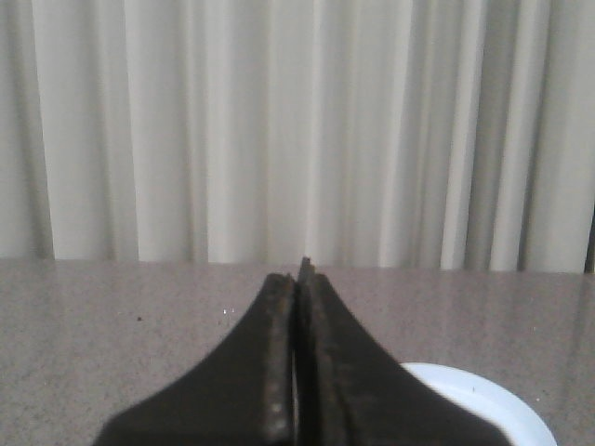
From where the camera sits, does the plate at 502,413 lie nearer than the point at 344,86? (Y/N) Y
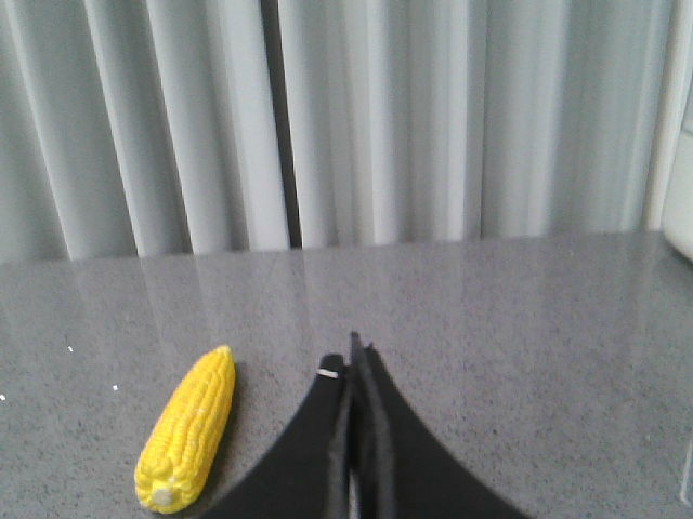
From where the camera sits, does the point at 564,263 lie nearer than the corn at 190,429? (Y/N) N
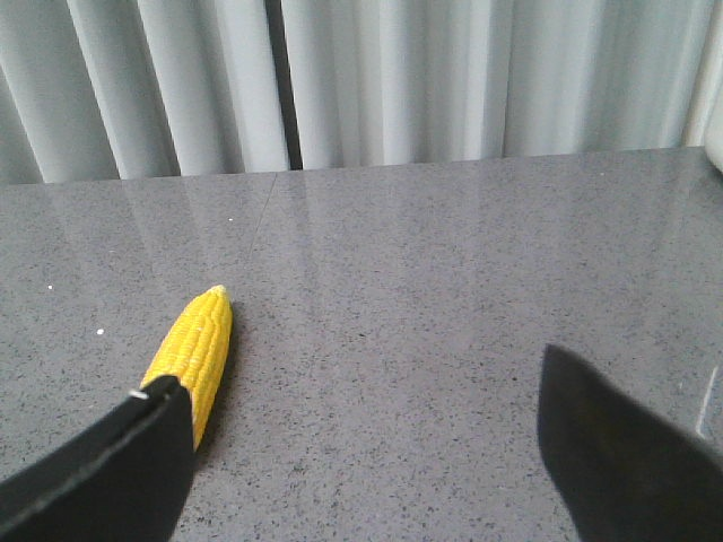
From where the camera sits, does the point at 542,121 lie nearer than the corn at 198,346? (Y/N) N
